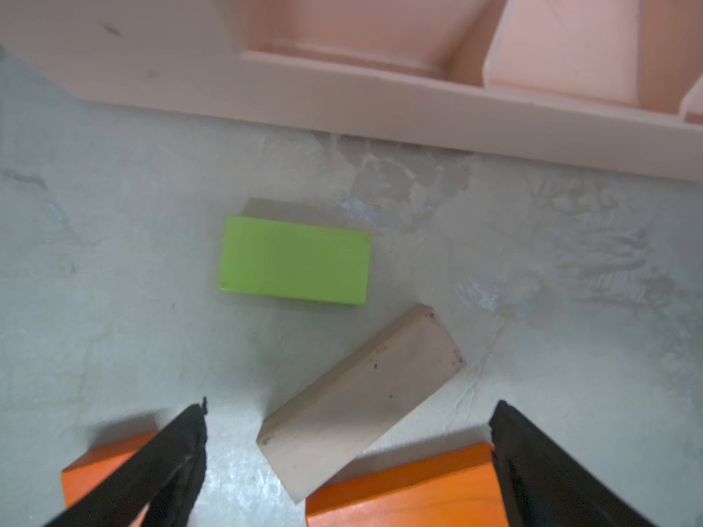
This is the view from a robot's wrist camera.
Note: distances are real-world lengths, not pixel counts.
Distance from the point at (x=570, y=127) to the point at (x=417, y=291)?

I'd say 3.5 inches.

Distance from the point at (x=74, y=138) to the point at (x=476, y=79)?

I'd say 6.6 inches.

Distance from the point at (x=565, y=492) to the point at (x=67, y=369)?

I'd say 7.0 inches.

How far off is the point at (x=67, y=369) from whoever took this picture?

It's 4.9 inches away.

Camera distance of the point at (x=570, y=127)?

About 4.6 inches from the camera.

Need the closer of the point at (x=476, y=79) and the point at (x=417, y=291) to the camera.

The point at (x=476, y=79) is the nearer one.

